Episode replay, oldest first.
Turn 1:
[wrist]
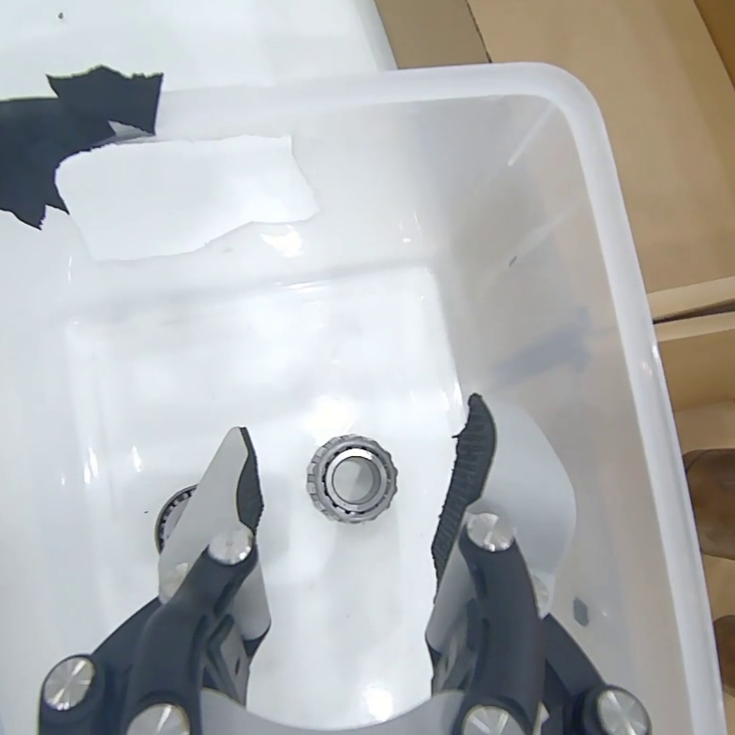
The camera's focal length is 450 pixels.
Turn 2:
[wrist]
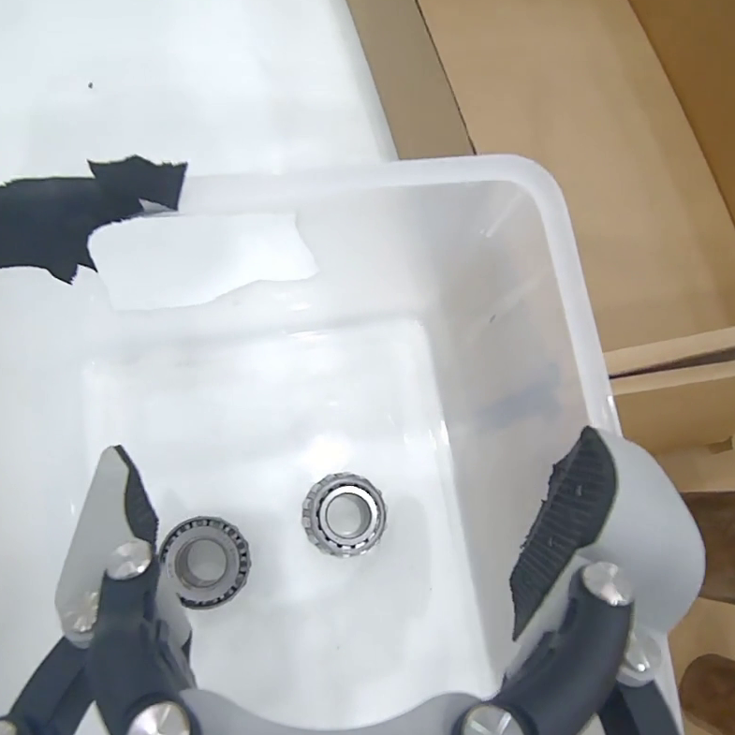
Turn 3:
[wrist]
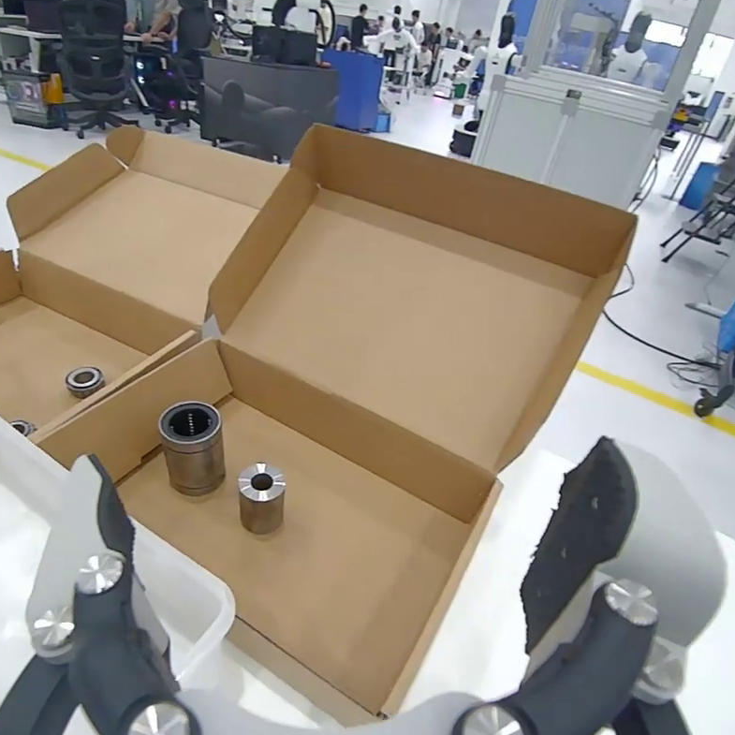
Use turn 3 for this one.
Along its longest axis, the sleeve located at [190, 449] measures 3.3 inches.
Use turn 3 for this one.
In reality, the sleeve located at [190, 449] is 1.9 inches wide.
